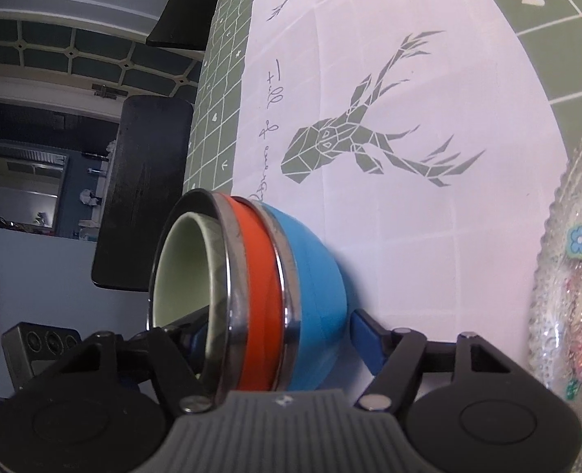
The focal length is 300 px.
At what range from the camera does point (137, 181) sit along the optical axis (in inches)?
22.31

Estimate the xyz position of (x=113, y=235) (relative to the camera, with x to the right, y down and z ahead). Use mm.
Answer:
(-344, -3, 526)

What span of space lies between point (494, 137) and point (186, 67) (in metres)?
1.792

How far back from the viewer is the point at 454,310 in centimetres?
13.1

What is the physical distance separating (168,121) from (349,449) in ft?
2.239

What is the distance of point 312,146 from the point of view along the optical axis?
232 mm

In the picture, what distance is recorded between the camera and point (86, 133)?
5.778 ft

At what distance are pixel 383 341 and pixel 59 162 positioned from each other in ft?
9.546

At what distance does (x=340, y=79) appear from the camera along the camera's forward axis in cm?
21.7

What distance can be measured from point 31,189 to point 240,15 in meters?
3.406

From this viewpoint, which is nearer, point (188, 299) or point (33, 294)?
point (188, 299)

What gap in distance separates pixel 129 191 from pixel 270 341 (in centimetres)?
57.1

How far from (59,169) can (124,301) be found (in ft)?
5.661

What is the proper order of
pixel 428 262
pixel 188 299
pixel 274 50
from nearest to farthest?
pixel 428 262 → pixel 188 299 → pixel 274 50

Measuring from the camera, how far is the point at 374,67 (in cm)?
18.9

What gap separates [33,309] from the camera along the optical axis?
1171mm

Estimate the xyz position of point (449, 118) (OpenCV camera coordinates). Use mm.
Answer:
(87, -65, 143)

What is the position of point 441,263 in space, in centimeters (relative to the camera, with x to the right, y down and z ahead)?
(7.6, 1.3, 14.1)

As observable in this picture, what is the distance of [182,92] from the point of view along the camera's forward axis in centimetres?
172.8

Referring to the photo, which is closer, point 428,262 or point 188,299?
point 428,262

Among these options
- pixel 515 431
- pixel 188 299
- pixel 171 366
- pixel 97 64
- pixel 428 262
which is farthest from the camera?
pixel 97 64

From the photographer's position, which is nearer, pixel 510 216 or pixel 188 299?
pixel 510 216

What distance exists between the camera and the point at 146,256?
1.775ft
